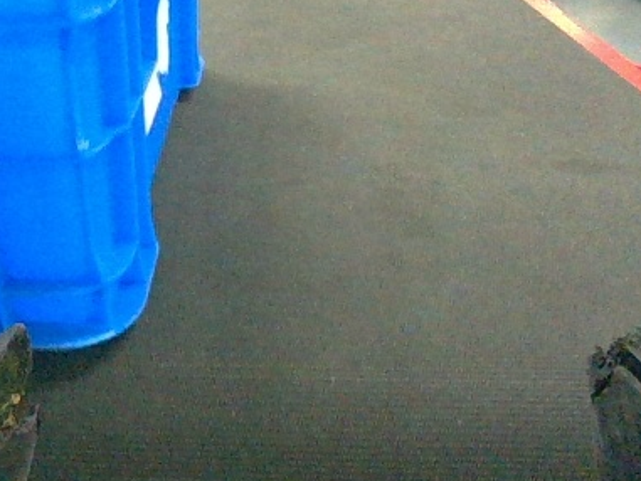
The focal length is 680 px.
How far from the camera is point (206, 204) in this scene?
0.370 meters

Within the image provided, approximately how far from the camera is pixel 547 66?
604 millimetres

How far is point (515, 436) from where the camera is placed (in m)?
0.271

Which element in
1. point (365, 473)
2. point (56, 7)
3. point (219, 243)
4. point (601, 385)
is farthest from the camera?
point (219, 243)

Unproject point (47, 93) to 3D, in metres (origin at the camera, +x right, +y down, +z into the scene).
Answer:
(-0.087, -0.047, 0.206)

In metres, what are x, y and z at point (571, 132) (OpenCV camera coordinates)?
(0.174, -0.077, 0.488)

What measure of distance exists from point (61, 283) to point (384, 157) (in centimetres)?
23.9

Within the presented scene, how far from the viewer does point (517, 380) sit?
288 millimetres

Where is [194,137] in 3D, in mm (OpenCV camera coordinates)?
(-83, -68, 436)

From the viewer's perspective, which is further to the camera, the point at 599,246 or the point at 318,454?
the point at 599,246

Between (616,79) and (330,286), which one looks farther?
(616,79)

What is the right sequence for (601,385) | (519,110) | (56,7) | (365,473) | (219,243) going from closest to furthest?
(601,385), (56,7), (365,473), (219,243), (519,110)

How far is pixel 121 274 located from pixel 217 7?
0.501 meters

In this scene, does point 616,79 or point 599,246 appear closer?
point 599,246

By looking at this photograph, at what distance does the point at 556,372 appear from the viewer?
0.293 m

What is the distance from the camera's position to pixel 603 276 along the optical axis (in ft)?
1.143

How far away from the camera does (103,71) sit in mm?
224

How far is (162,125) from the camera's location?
0.392 metres

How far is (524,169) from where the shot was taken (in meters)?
0.436

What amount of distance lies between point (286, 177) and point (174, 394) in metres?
0.174

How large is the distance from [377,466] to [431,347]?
6.1cm

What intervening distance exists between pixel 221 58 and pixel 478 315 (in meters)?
0.351

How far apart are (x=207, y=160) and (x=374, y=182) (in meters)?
0.102
